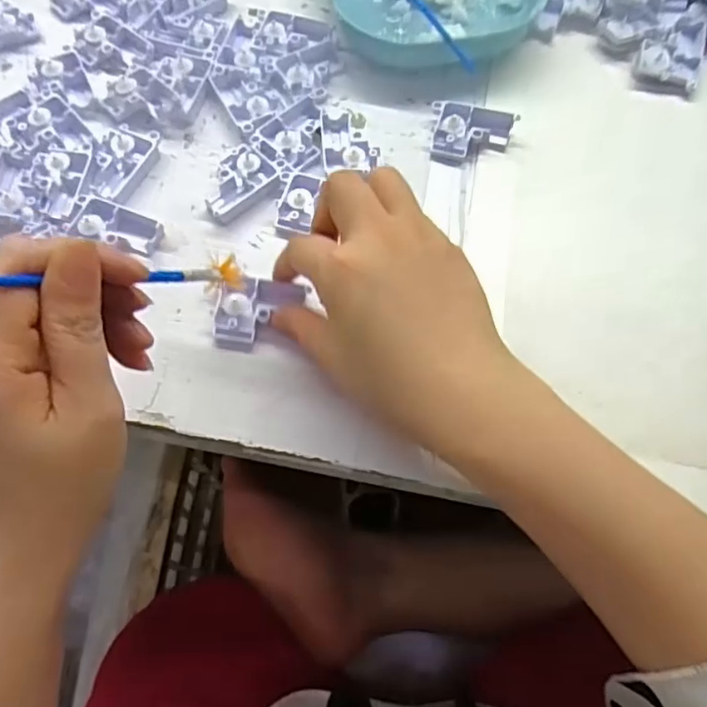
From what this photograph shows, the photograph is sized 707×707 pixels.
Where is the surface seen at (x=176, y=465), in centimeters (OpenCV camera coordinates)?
(-17.8, 11.3, 60.3)

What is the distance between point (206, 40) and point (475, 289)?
268mm

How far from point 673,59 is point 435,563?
401 mm

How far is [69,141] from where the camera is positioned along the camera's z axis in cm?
36.1

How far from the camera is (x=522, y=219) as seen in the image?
353 mm

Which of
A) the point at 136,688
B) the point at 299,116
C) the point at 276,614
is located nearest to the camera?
the point at 299,116

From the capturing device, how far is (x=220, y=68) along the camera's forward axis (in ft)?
1.260

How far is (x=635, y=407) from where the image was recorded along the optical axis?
0.312m

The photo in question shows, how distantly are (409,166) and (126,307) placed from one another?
20.3 centimetres

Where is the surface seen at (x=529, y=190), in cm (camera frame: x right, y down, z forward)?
(10.6, -9.8, 36.0)

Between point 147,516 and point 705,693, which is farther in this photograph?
point 147,516

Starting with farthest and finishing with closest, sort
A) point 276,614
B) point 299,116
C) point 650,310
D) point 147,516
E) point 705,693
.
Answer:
point 147,516 > point 276,614 > point 299,116 > point 650,310 > point 705,693

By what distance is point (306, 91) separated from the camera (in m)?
0.382

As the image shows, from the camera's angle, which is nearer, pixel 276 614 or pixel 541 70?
pixel 541 70

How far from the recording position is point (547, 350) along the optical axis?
318 millimetres

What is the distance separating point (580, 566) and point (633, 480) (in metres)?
0.040

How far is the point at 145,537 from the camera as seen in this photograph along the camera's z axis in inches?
22.78

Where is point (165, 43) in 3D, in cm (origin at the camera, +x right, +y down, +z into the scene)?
(-12.3, -20.3, 39.2)

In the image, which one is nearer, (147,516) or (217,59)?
(217,59)

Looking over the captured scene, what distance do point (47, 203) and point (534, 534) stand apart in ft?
1.026

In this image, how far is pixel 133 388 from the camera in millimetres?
304

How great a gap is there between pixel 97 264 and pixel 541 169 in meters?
0.273

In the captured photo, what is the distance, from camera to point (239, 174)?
13.83 inches
